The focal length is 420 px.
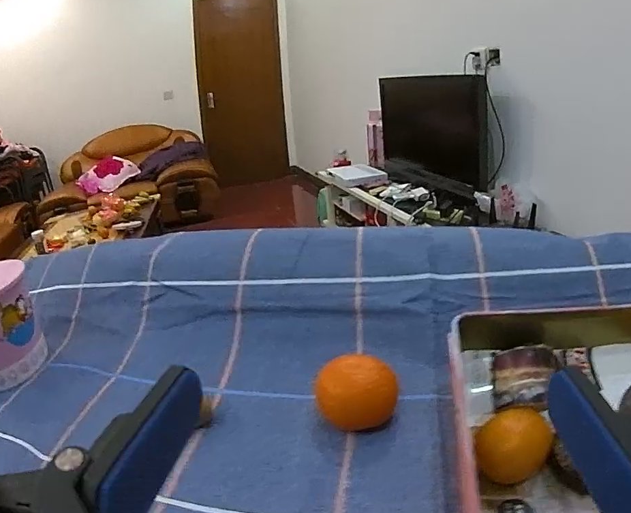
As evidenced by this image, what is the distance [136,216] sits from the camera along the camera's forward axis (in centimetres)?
196.3

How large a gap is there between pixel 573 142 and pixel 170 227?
2835 millimetres

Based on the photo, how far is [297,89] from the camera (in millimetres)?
3952

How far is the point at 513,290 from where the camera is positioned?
0.268 meters

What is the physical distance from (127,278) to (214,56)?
13.527 ft

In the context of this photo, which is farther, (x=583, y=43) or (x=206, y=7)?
(x=206, y=7)

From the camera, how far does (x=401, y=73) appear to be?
6.812 feet

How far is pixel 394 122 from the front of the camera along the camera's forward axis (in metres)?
1.938

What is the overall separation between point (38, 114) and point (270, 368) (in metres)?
4.424

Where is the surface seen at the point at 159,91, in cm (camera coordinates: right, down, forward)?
(-160.8, -161.8, 375.2)

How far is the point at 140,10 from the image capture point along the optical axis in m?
3.410

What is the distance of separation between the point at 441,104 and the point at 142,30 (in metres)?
3.402

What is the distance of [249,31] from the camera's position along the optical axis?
12.626ft

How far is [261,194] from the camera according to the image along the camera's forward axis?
3.939 metres

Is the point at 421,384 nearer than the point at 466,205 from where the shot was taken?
Yes

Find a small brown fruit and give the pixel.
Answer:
[206,410]

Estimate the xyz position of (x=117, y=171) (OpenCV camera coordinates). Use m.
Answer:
(-1.656, -0.685, 3.137)

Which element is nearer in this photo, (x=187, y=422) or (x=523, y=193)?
(x=187, y=422)
